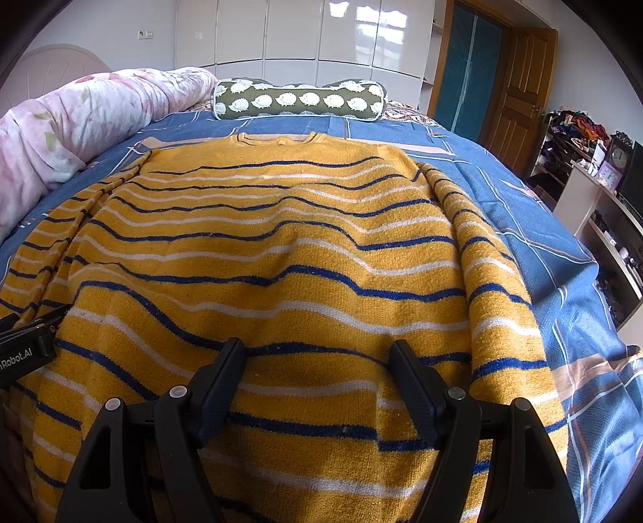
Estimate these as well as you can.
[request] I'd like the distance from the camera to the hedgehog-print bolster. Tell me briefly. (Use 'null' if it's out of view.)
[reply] Estimated at 17.3in.
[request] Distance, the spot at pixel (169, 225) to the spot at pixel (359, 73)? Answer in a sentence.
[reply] It comes to 80.5in.
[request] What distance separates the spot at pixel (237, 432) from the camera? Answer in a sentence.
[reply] The depth is 3.0in.
